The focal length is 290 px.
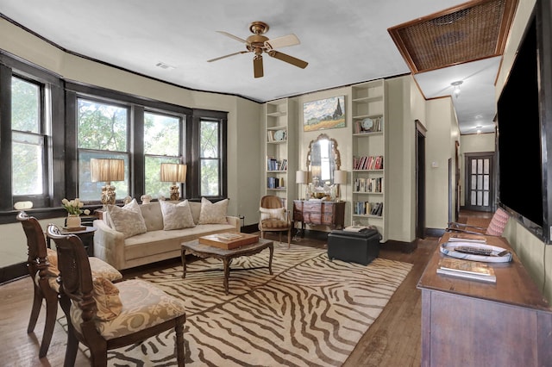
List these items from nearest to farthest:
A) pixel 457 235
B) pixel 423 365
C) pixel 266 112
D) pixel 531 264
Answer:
pixel 423 365 < pixel 531 264 < pixel 457 235 < pixel 266 112

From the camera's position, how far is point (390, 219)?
5078 mm

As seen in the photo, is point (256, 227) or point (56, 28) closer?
point (56, 28)

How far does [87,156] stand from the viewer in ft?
14.8

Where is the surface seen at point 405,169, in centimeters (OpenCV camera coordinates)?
(220, -24, 494)

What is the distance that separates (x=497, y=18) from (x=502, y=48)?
0.73 meters

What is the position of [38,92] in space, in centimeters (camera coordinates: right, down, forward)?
(-319, -122, 392)

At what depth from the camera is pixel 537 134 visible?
135 cm

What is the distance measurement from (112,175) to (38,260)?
2.22 metres

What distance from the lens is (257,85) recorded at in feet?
18.4

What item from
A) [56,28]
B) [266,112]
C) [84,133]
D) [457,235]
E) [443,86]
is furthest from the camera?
[266,112]

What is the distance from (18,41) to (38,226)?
2841 millimetres

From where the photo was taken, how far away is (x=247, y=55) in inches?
165

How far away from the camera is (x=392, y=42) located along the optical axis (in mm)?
3801

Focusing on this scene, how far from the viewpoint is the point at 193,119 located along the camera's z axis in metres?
5.88

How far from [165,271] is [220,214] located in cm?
133

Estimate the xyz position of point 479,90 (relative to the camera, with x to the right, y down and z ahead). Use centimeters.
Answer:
(386, -175, 552)

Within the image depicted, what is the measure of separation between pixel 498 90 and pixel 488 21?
1170 millimetres

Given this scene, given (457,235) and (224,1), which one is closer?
(457,235)

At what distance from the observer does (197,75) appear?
5.05 m

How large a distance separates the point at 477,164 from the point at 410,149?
7.75 metres

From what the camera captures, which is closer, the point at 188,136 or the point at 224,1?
the point at 224,1

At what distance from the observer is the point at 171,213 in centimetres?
438
